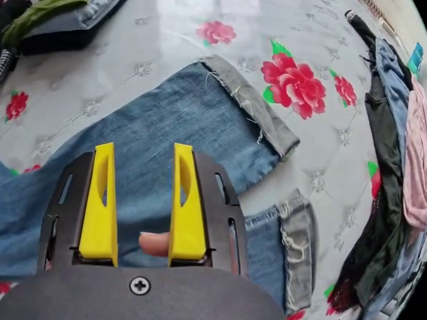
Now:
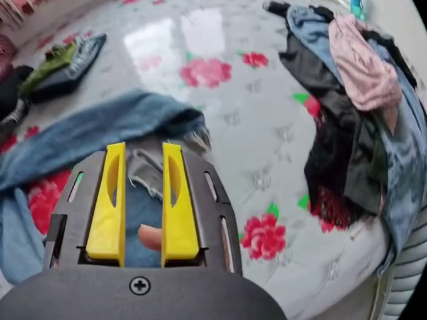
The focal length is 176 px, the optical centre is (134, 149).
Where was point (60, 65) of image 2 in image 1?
[69, 2]
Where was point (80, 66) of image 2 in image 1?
[101, 8]
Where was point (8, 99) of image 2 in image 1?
out of view
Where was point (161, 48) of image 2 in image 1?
[232, 14]
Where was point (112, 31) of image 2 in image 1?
out of view
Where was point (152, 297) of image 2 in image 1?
on the gripper
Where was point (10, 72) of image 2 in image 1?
out of view
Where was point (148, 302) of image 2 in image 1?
on the gripper
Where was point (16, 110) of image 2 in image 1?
out of view
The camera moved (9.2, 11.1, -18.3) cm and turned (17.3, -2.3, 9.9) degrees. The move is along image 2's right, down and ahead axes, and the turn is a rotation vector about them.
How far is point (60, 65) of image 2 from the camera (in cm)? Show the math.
Match in image 1: (69, 2)
Lens distortion: too large to triangulate
Estimated depth ≈ 50.6 cm
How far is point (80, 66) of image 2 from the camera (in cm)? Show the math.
Match in image 1: (101, 8)
Lens distortion: too large to triangulate
Estimated depth ≈ 55.8 cm
